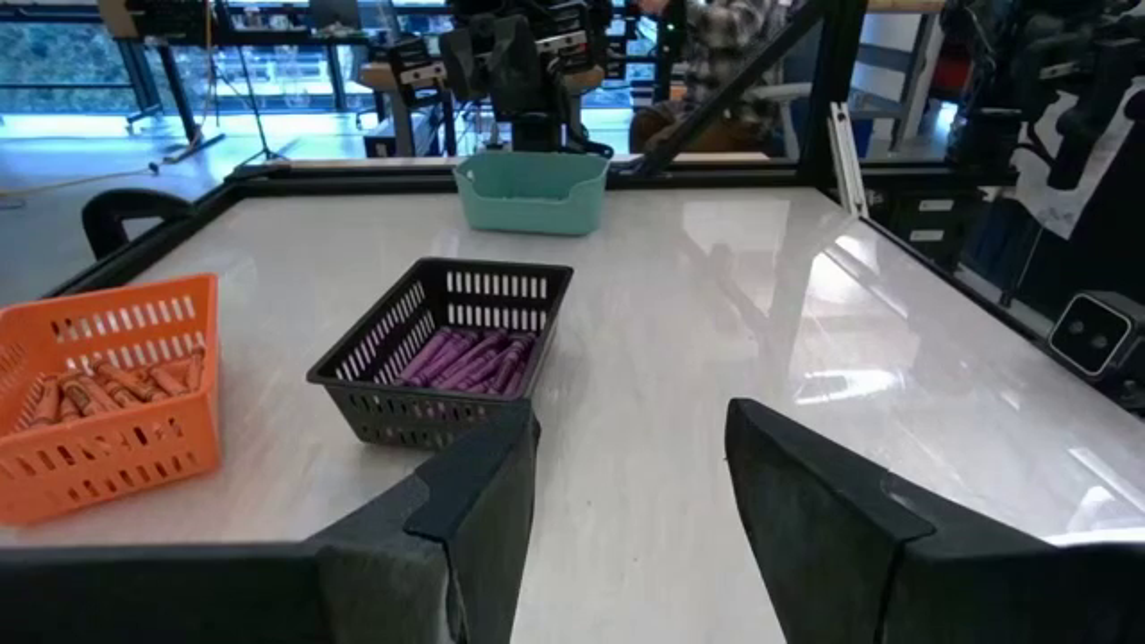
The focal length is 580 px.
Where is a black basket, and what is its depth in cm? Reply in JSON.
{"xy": [462, 294], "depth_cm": 43.3}
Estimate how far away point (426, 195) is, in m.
0.730
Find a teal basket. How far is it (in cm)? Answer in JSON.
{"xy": [546, 179], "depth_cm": 67.8}
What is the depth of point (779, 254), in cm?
58.5
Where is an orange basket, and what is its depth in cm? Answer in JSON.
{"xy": [81, 462], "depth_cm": 28.5}
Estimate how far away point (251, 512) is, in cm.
29.5
